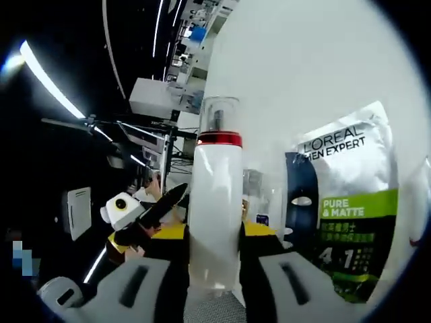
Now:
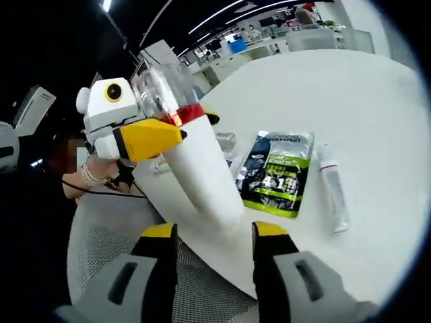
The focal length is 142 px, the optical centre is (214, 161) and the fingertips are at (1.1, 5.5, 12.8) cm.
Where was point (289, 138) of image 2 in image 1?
[342, 141]
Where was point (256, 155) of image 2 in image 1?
[298, 199]
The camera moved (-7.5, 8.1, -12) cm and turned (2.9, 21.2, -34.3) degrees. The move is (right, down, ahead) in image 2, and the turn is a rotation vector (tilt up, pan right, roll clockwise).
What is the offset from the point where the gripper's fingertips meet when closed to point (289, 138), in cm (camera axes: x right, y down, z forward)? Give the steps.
Match in image 1: (342, 141)
Lens distortion: too large to triangulate
Estimated depth ≈ 22.9 cm
Right of the camera ≈ 13.6 cm
Down from the camera ≈ -4.2 cm
Offset = (right, down, depth) − fingertips = (13.6, -4.2, 22.9) − (1.1, 5.5, 12.8) = (12.5, -9.7, 10.1) cm
Would the fingertips close on that exact spot? no
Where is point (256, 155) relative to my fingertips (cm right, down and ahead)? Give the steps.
Match in image 1: (298, 199)
Lens distortion: too large to triangulate
Estimated depth ≈ 24.9 cm
Right of the camera ≈ 7.6 cm
Down from the camera ≈ -1.0 cm
Offset = (right, down, depth) − fingertips = (7.6, -1.0, 24.9) − (1.1, 5.5, 12.8) = (6.5, -6.5, 12.1) cm
Would the fingertips close on that exact spot? no
